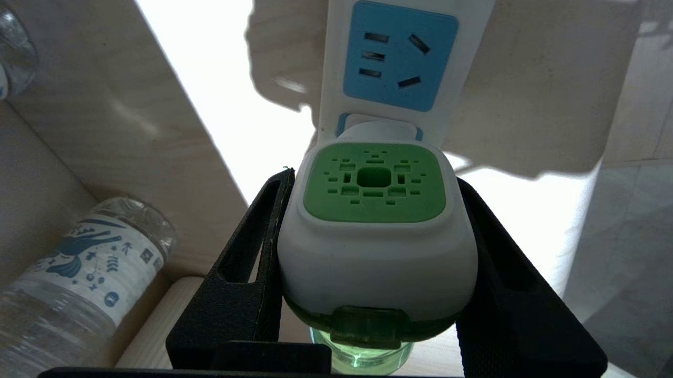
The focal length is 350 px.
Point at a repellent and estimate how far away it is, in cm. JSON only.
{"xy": [376, 220], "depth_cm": 7.8}
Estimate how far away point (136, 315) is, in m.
0.31
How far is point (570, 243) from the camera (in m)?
0.19
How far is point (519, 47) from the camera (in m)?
0.13
